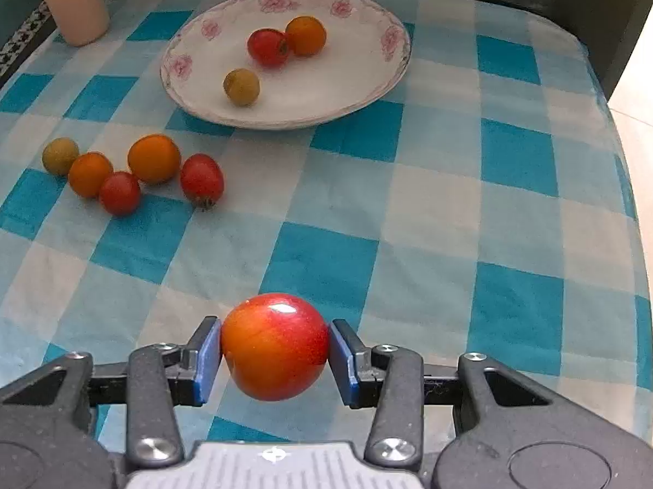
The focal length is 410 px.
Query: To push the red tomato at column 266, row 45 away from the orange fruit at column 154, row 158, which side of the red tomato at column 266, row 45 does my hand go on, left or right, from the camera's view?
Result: left
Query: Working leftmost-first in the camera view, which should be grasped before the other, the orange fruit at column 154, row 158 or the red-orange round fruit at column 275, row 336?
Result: the orange fruit
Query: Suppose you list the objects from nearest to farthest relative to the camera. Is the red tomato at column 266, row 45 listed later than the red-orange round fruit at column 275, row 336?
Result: yes
